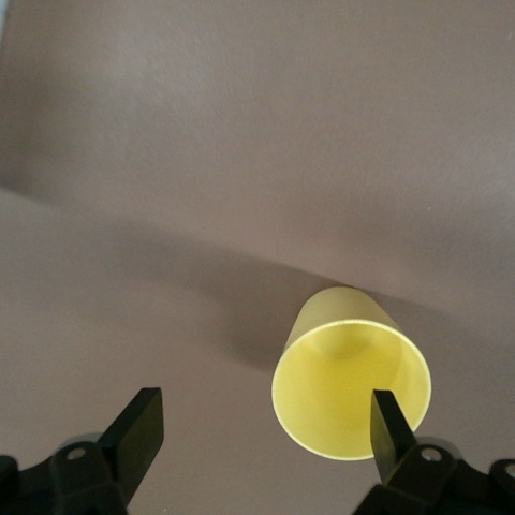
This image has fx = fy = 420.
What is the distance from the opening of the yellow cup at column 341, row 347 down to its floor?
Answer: 0.084 m.
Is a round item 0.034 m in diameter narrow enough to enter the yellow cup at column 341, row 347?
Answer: Yes.
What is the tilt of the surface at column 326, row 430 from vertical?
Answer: 12 deg.
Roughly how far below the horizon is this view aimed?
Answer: 75 deg.
